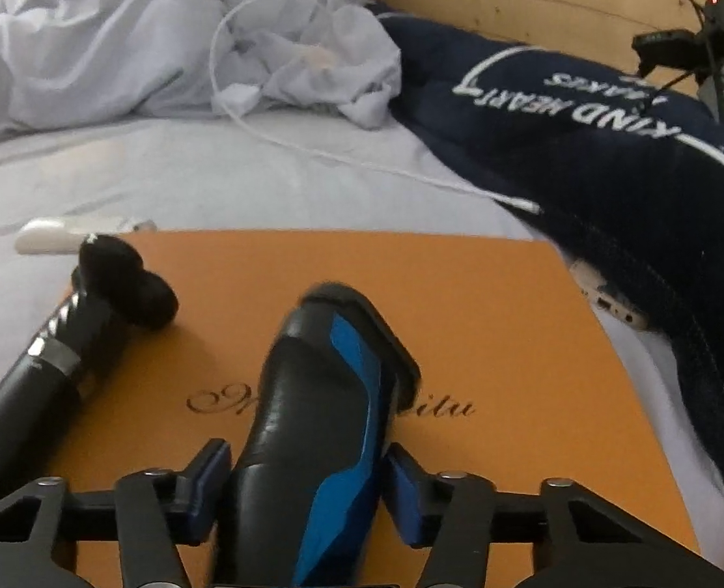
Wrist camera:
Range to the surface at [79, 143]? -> The camera is 50.3 centimeters from the surface at [79, 143].
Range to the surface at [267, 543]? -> The camera is 8.5 centimeters from the surface at [267, 543].
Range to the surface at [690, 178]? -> The camera is 25.0 centimeters from the surface at [690, 178].
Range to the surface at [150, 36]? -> The camera is 55.9 centimeters from the surface at [150, 36].
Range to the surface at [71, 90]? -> The camera is 53.9 centimeters from the surface at [71, 90].
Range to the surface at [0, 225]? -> The camera is 33.3 centimeters from the surface at [0, 225].
